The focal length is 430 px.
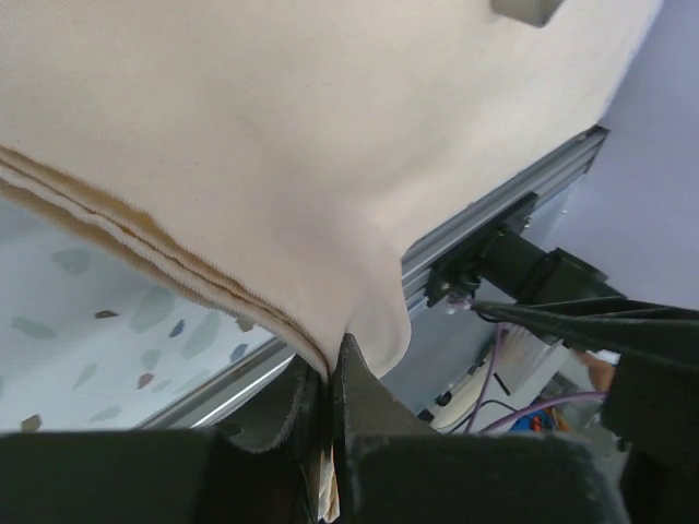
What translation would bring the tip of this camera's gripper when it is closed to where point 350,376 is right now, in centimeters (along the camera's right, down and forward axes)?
(0.7, 0.2, -4.8)

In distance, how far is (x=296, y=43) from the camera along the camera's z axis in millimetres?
173

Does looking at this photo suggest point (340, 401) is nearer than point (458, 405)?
Yes

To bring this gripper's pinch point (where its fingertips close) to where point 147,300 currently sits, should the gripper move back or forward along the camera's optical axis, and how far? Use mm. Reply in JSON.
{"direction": "forward", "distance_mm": 49}

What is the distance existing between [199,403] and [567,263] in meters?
0.355

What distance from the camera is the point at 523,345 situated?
0.905 m

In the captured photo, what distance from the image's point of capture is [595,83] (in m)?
0.464

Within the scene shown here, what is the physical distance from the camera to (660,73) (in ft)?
1.733

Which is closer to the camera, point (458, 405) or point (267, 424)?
point (267, 424)

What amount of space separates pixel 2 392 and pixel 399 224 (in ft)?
0.825

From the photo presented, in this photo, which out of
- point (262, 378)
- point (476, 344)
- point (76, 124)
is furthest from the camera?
point (476, 344)

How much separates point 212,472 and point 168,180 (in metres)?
0.151

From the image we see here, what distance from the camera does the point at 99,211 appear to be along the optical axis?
0.472ft

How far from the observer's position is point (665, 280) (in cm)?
64.3

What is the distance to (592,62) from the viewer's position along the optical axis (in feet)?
1.385

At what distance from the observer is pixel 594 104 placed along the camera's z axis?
0.506 meters

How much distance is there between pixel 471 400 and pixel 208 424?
0.835 metres

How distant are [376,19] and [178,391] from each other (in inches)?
9.06

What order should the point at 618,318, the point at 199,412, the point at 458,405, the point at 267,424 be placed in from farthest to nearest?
1. the point at 458,405
2. the point at 199,412
3. the point at 618,318
4. the point at 267,424

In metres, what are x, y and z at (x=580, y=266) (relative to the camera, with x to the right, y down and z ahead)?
(0.219, 0.001, 0.414)

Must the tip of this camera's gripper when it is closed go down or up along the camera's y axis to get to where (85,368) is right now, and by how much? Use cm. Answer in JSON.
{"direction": "down", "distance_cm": 2.3}

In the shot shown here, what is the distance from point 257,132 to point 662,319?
0.581 feet

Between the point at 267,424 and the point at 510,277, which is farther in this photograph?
the point at 510,277

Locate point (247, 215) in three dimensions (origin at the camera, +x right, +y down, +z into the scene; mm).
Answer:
(-50, -23, 197)

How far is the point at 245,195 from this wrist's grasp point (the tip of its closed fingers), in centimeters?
8.5

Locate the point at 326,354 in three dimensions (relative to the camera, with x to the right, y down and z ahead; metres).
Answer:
(-0.008, 0.024, 0.117)

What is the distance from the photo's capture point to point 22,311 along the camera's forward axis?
0.157m
